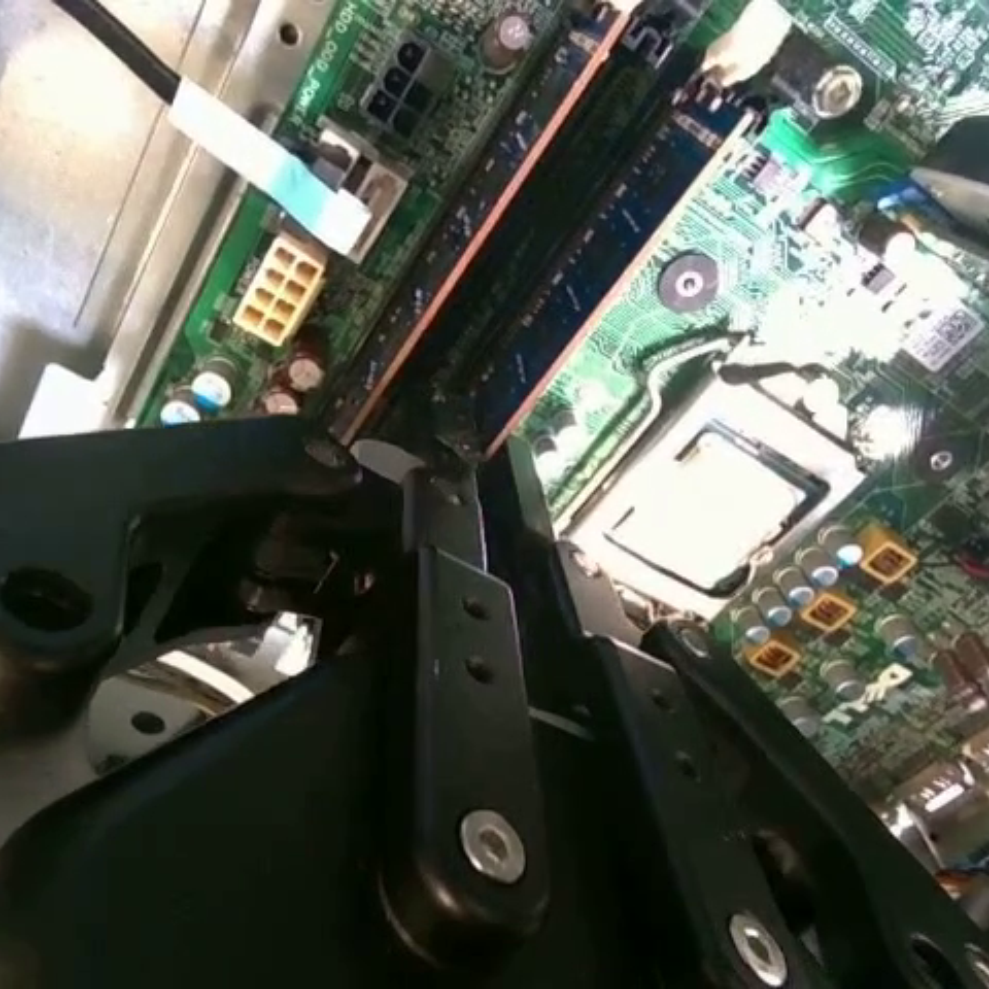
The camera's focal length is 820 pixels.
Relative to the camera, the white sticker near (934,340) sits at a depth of 16.5 centimetres.
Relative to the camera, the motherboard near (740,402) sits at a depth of 16.9 centimetres.
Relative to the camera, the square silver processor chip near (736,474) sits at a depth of 17.8 centimetres.
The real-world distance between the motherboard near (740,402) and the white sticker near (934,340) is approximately 4.0 centimetres.
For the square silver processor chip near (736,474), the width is 5.4 centimetres.
